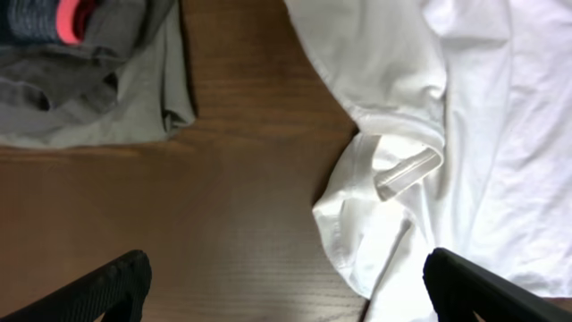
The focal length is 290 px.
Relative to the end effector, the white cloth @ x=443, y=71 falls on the right.
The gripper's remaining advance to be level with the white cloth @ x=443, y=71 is 196 mm.
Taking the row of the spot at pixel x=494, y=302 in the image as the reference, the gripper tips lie above it.
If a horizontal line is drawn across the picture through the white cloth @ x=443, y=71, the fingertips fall below it.
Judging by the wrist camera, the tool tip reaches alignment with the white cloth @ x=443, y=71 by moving up.
